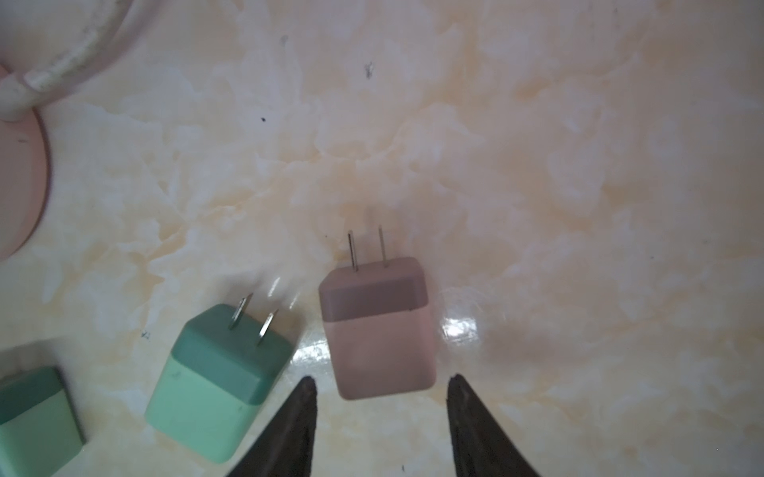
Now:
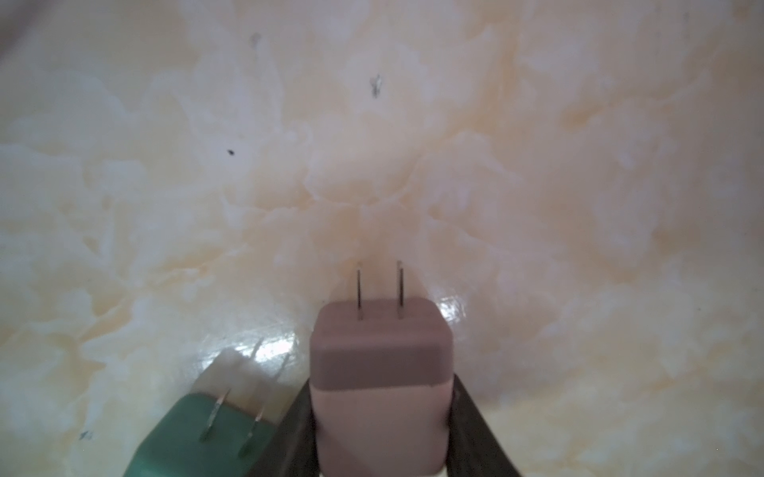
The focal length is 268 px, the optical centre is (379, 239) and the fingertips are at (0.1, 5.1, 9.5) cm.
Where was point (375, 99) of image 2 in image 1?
[368, 79]
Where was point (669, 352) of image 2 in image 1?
[627, 297]
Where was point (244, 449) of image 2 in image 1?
[259, 341]
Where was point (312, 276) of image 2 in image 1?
[319, 215]
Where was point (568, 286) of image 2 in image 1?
[528, 231]
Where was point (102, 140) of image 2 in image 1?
[176, 111]
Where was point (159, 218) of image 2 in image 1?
[210, 167]
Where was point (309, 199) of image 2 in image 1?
[317, 155]
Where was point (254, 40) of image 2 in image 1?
[283, 40]
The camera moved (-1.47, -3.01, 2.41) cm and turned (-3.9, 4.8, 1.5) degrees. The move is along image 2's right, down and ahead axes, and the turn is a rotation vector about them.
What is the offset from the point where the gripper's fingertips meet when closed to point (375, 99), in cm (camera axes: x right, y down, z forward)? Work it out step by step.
Same point in image 1: (368, 79)
Lens distortion: small, but non-square pixels can throw off triangulation
Depth by eye ≈ 8.7 cm
Right of the camera ≈ -0.1 cm
Down from the camera ≈ -4.3 cm
Offset = (right, down, depth) - fingertips = (-0.1, -4.3, 8.7) - (0.1, 5.1, 9.5) = (-0.2, -9.4, -0.8) cm
Is that point where the fingertips would close? no
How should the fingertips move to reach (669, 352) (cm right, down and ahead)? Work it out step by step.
Same point in image 1: (627, 297)
Lens distortion: small
With the camera's turn undone = (627, 297) rotated by (3.9, -4.8, -1.5) degrees = (587, 269)
Shift in y = 269 - 352 = -83 px
Pixels from centre = 269 - 239 = 30 px
Depth = (focal length · move down - pixels from centre · move ahead) / shift = (268 · (-3.01) - 30 · 2.41) / (-83) = (-806.68 - 72.3) / (-83) = -878.98 / (-83) = 10.6 cm
Right of the camera ≈ 11.6 cm
Down from the camera ≈ 4.2 cm
Offset = (right, down, depth) - fingertips = (11.6, 4.2, 10.6) - (0.1, 5.1, 9.5) = (11.5, -0.9, 1.1) cm
Is that point where the fingertips would close? no
